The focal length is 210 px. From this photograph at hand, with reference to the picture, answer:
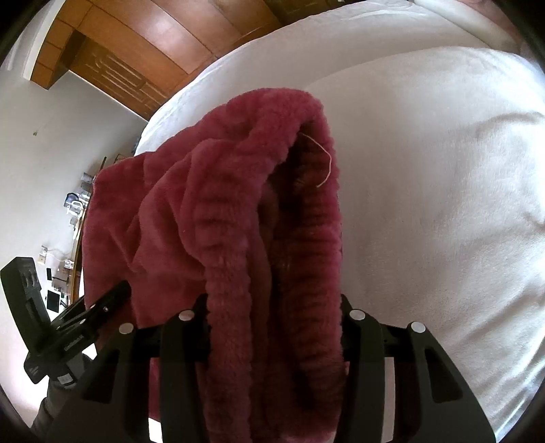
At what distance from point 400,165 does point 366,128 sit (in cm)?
4.4

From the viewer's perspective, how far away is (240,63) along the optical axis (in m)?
0.728

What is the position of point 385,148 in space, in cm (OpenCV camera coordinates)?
(8.6, -5.7, 13.6)

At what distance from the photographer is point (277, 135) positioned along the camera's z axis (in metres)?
0.068

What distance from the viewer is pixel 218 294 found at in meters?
0.067

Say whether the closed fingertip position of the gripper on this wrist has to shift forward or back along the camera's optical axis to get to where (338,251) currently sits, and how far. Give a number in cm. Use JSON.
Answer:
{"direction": "back", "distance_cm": 4.9}

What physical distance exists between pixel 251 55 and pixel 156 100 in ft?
8.830

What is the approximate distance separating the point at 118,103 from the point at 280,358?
12.868ft

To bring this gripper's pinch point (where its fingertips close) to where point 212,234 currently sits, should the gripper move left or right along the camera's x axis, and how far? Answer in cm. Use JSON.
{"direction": "left", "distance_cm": 2.1}

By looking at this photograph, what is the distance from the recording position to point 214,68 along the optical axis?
0.903m

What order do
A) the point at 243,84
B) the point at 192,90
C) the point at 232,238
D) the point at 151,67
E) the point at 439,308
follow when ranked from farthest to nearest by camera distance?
the point at 151,67 > the point at 192,90 > the point at 243,84 > the point at 439,308 > the point at 232,238

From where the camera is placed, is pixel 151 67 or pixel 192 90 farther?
pixel 151 67

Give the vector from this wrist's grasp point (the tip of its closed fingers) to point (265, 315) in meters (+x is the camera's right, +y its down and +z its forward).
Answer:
(-0.004, 0.001, -0.048)

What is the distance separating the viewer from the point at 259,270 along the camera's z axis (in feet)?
0.266

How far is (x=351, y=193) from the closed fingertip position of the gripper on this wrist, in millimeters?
82

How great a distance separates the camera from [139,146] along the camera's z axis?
1026 millimetres

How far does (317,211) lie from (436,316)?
105 mm

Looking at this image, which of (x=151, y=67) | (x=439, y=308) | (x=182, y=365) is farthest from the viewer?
(x=151, y=67)

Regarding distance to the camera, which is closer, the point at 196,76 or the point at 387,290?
the point at 387,290

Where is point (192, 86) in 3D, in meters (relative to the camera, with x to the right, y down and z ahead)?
(-0.448, -0.773, 0.951)

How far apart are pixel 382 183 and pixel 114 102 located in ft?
12.730

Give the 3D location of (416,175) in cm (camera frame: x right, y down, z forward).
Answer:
(10.1, -3.3, 11.9)

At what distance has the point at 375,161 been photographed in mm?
138

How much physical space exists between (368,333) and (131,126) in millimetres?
3741

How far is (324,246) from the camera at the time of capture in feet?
0.260

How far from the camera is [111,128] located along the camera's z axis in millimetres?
2232
